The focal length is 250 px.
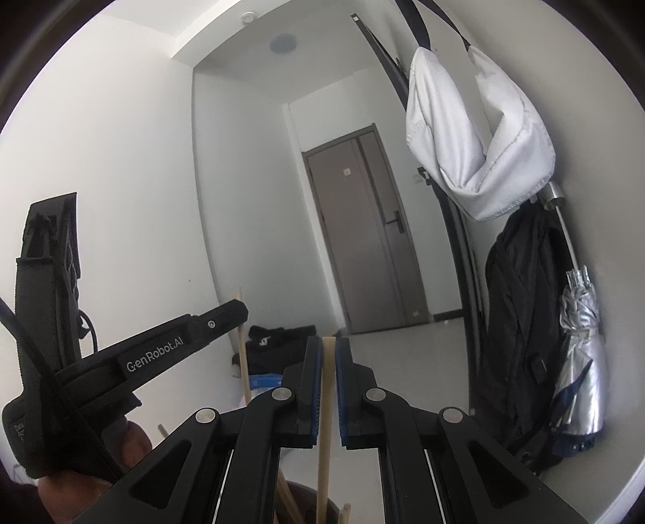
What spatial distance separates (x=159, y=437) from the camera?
703mm

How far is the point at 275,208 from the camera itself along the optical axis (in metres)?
1.951

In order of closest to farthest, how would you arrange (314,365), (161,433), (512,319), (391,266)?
(314,365) → (512,319) → (161,433) → (391,266)

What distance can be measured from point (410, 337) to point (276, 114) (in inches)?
104.93

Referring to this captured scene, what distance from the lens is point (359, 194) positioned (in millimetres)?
2315

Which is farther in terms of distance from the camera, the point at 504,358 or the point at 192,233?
the point at 192,233

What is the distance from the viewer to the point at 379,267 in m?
2.357

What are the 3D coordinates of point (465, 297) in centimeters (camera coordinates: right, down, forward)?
(44.0, 5.7, 72.1)

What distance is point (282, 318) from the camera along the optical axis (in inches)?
69.15

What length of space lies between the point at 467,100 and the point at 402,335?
2064 millimetres

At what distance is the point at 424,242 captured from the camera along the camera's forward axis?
2138 mm

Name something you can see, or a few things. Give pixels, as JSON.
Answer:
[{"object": "silver umbrella", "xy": [580, 363]}, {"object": "dark round holder", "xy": [313, 493]}]

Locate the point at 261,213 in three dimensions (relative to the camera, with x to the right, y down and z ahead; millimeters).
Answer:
(-513, -497, 1762)

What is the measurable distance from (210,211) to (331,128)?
172.4 centimetres

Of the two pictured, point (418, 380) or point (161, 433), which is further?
point (418, 380)

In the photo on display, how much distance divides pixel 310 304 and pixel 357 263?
643mm

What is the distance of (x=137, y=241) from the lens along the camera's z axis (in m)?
0.838

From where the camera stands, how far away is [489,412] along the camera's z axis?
259 mm
